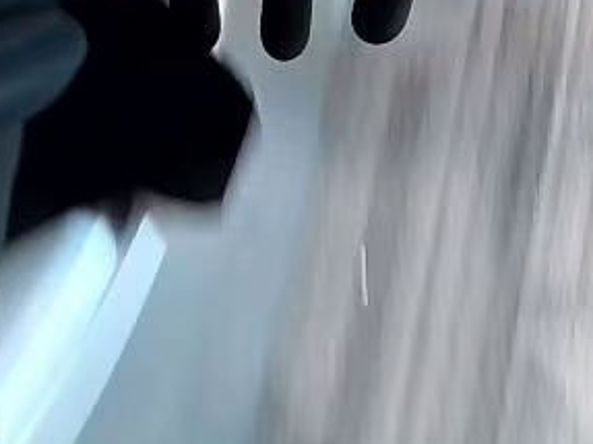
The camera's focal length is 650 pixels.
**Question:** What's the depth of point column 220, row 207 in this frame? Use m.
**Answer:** 0.247 m.

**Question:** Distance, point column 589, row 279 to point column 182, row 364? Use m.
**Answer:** 0.220 m.

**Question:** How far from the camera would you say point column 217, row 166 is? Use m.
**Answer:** 0.198 m.

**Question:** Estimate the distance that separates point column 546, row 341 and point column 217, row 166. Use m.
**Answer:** 0.240 m.

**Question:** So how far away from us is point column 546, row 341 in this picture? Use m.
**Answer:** 0.364 m.

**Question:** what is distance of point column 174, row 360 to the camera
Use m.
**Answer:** 0.274 m.

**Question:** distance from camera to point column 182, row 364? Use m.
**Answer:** 0.280 m.

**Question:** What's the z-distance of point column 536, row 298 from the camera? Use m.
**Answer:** 0.368 m.

